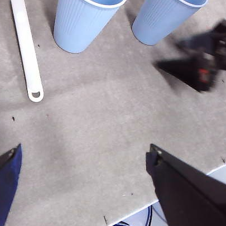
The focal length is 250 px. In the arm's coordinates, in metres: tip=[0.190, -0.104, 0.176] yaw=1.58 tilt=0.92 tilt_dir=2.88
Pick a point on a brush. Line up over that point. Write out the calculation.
Brush: pixel (25, 41)
Where the gripper would land: (32, 202)
Offset right in the picture: about -0.033 m
Offset up in the picture: about 0.196 m
Picture right, in the arm's axes = (cos(yaw), sin(yaw)) = (cos(1.58), sin(1.58)) = (-0.009, 1.000)
Picture up, in the arm's axes = (-sin(yaw), cos(yaw)) = (-1.000, -0.009)
Move = offset right * picture right + offset up * picture up = -0.033 * (-0.009, 1.000) + 0.196 * (-1.000, -0.009) = (-0.196, -0.035) m
Goal = tip + move = (0.190, -0.104) + (-0.196, -0.035) = (-0.006, -0.139) m
Distance to move = sqrt((-0.196)^2 + (-0.035)^2) = 0.199 m
Lined up already (within 0.02 m)? 0.199 >= 0.02, so no
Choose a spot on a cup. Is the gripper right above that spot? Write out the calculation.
Cup: pixel (170, 4)
Where the gripper would land: (32, 202)
Offset right in the picture: about 0.148 m
Offset up in the picture: about 0.248 m
Picture right, in the arm's axes = (cos(yaw), sin(yaw)) = (cos(1.58), sin(1.58)) = (-0.009, 1.000)
Picture up, in the arm's axes = (-sin(yaw), cos(yaw)) = (-1.000, -0.009)
Move = offset right * picture right + offset up * picture up = 0.148 * (-0.009, 1.000) + 0.248 * (-1.000, -0.009) = (-0.249, 0.146) m
Goal = tip + move = (0.190, -0.104) + (-0.249, 0.146) = (-0.059, 0.042) m
Distance to move = sqrt((-0.249)^2 + 0.146^2) = 0.289 m
Lined up (within 0.02 m)? 0.289 >= 0.02, so no
